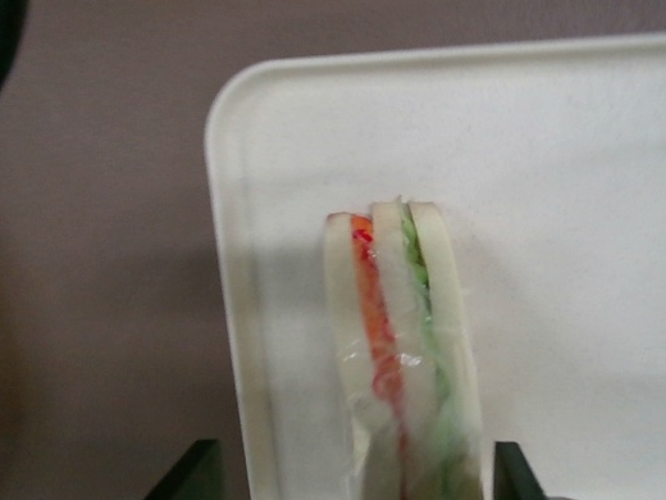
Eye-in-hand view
the tray at (615, 182) left/right from fingers: 10.1 centimeters to the right.
the tray at (615, 182) depth estimate: 20.2 centimeters.
